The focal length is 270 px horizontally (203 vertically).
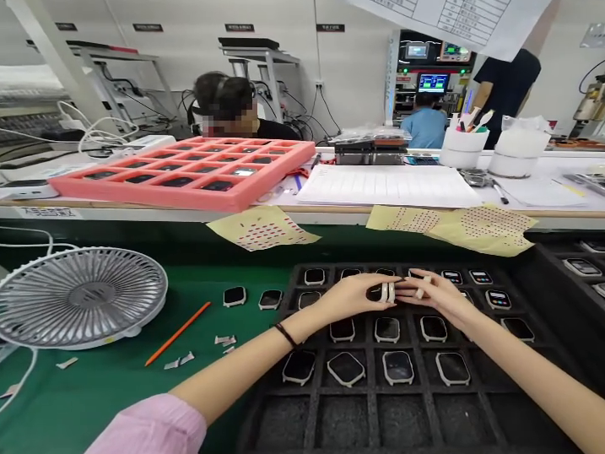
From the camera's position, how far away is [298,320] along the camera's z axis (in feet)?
1.227

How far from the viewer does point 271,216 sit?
1.512 feet

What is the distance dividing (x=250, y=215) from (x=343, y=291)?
0.217 meters

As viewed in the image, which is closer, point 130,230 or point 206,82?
point 206,82

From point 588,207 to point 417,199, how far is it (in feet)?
0.906

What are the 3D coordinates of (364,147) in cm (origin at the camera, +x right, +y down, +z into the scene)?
(13.6, -23.2, 57.0)

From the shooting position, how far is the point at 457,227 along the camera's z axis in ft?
1.316

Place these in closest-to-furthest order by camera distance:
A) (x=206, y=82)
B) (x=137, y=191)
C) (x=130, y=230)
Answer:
(x=137, y=191) → (x=206, y=82) → (x=130, y=230)

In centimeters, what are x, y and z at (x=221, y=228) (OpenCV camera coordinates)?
(-13.3, 0.2, 50.6)

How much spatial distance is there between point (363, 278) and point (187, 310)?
13.66 inches

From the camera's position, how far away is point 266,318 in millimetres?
518

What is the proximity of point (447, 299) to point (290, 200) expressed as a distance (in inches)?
12.21

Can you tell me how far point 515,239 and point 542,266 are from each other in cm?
8.4

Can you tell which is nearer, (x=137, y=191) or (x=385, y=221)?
(x=385, y=221)

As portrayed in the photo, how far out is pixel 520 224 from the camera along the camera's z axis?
1.219 feet

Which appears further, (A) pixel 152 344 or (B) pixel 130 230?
(B) pixel 130 230

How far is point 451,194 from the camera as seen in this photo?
40.5cm

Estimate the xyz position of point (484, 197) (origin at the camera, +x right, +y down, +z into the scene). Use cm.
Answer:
(30.3, -6.4, 39.3)

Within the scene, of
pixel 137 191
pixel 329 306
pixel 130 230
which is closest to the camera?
pixel 329 306

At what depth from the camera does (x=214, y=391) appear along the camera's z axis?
12.22 inches

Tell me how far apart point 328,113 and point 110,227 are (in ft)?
8.771

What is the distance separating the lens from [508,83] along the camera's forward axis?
4.702 ft

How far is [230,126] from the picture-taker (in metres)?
1.126
